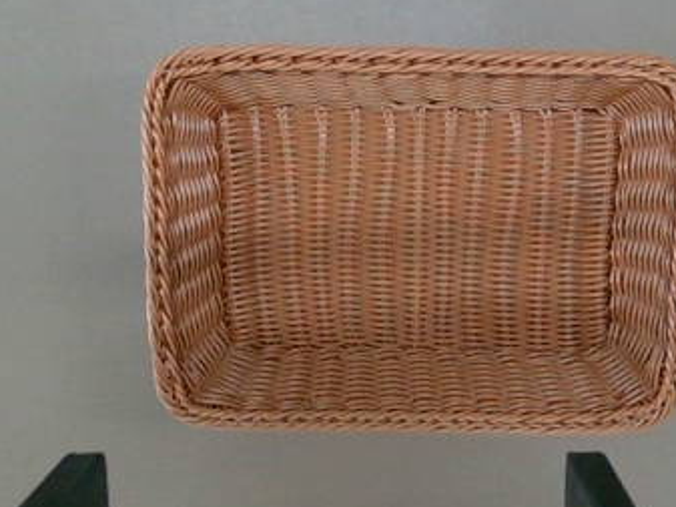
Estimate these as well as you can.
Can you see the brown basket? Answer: Yes.
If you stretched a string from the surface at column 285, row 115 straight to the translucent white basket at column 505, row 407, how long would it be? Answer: Not in this picture.
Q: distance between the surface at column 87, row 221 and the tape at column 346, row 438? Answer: Not in this picture.
